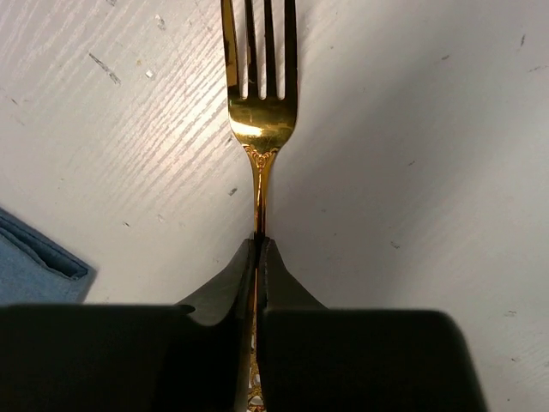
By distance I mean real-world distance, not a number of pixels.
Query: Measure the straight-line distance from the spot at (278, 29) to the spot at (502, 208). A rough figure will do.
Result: 11 centimeters
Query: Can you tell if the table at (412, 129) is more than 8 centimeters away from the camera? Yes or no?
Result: yes
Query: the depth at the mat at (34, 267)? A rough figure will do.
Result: 16 centimeters
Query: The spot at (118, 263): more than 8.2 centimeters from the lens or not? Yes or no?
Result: yes
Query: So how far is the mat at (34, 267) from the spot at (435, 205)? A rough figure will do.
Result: 19 centimeters
